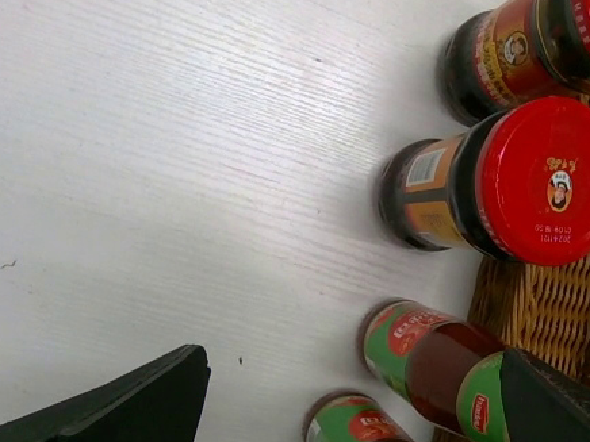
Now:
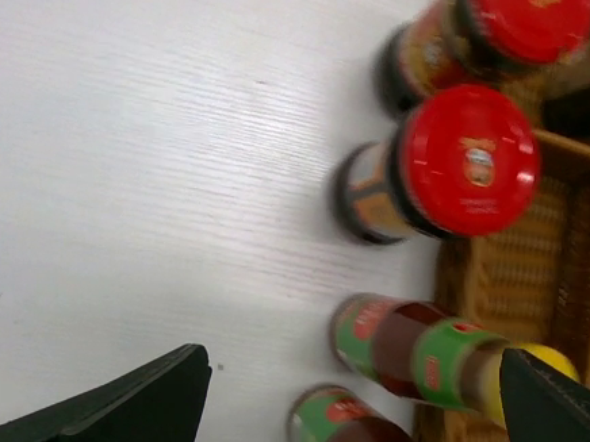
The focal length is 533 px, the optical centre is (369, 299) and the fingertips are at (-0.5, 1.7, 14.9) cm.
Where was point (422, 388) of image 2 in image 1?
[466, 426]
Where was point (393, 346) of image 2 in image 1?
[433, 370]
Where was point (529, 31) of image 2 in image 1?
out of view
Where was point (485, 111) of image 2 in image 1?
[573, 129]
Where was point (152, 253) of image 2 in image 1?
[181, 233]
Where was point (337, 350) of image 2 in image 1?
[365, 357]
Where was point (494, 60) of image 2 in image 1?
[588, 69]
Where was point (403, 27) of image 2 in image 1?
[479, 17]
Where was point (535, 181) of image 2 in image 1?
out of view
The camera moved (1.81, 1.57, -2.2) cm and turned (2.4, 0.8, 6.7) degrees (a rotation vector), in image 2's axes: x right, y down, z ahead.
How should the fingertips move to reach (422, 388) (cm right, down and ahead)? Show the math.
Same point in image 1: (466, 426)
Lens distortion: small
With the camera's turn undone = (466, 426) rotated by (-2.4, -0.8, -6.7) degrees = (475, 438)
Parallax in x = 475 - 422 = 53 px
Pixels from centre = 475 - 369 = 106 px
Depth = (focal length * move right - pixels from centre * move ahead) / parallax = (533 * 1.81 - 106 * (-2.2)) / 53 = (964.73 - (-233.2)) / 53 = 1197.93 / 53 = 22.6 cm
Right of the camera = (x - centre x) * depth / focal length = (422 - 369) * 22.6 / 533 = 2.2 cm
Down from the camera = (y - centre y) * depth / focal length = (388 - 299) * 22.6 / 533 = 3.8 cm
Offset = (right, down, depth) - fingertips = (2.2, 3.8, 22.6) - (-0.5, 1.7, 14.9) = (2.7, 2.1, 7.7) cm
Between the fingers? no
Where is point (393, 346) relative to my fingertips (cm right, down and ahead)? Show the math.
Same point in image 1: (433, 370)
Lens distortion: small
With the camera's turn undone = (433, 370) rotated by (-2.4, -0.8, -6.7) degrees = (435, 385)
Parallax in x = 435 - 393 = 42 px
Pixels from centre = 435 - 369 = 66 px
Depth = (focal length * move right - pixels from centre * move ahead) / parallax = (533 * 1.81 - 66 * (-2.2)) / 42 = (964.73 - (-145.2)) / 42 = 1109.93 / 42 = 26.4 cm
Right of the camera = (x - centre x) * depth / focal length = (393 - 369) * 26.4 / 533 = 1.2 cm
Down from the camera = (y - centre y) * depth / focal length = (346 - 299) * 26.4 / 533 = 2.3 cm
Offset = (right, down, depth) - fingertips = (1.2, 2.3, 26.4) - (-0.5, 1.7, 14.9) = (1.7, 0.6, 11.5) cm
Between the fingers? no
